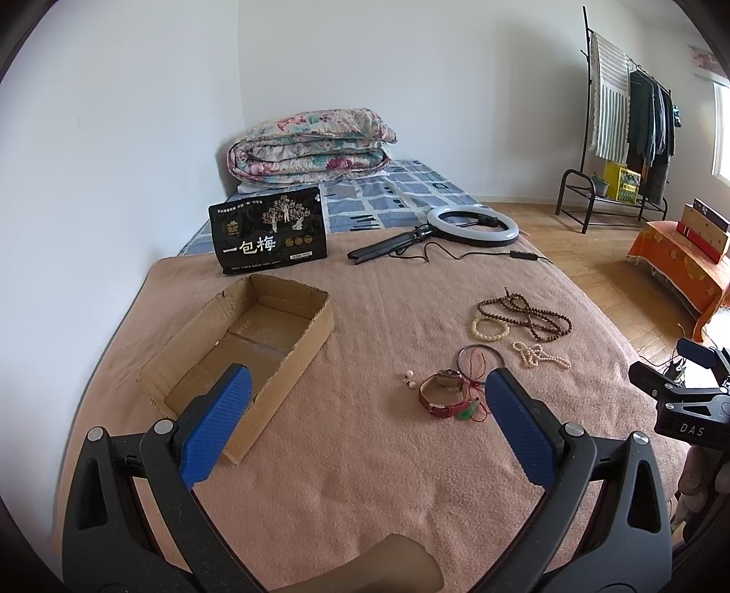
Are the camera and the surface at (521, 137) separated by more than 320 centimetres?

no

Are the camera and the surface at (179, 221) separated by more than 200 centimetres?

no

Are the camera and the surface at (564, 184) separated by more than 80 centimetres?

yes

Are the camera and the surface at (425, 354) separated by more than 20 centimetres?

yes

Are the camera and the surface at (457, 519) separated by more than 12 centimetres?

yes

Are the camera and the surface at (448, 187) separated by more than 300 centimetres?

no

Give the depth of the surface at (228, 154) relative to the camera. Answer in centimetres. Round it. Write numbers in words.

ninety-eight centimetres

